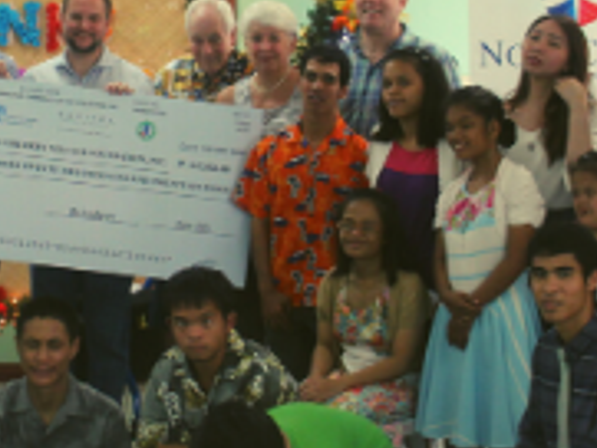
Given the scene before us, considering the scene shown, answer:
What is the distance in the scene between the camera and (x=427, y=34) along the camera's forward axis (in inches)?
316

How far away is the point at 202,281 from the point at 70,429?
0.50 meters

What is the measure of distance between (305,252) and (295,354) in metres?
0.33

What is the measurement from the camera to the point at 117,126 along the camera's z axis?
4177 millimetres

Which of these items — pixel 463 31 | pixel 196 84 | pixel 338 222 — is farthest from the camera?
pixel 463 31

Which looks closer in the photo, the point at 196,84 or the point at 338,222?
the point at 338,222

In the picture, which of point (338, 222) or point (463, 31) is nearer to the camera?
point (338, 222)

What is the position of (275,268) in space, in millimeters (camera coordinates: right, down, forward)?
(-79, 143, 4142)

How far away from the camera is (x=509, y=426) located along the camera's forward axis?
12.5 ft

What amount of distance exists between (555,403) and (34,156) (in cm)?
189

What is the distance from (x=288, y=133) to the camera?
412 centimetres

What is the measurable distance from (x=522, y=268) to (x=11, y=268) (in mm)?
4005

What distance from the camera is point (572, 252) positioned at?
3208 millimetres

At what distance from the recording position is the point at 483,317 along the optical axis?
3.84 m

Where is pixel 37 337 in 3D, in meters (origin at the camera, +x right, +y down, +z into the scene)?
(-0.65, 0.29, 3.15)

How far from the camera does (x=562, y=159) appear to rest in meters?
4.25

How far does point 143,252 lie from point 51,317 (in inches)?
38.5

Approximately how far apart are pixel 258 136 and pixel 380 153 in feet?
1.31

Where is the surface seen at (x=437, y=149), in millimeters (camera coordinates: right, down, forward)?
(423, -233, 4104)

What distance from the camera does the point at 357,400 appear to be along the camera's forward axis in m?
3.78

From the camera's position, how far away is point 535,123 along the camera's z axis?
431cm

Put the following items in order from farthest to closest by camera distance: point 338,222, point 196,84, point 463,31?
point 463,31
point 196,84
point 338,222
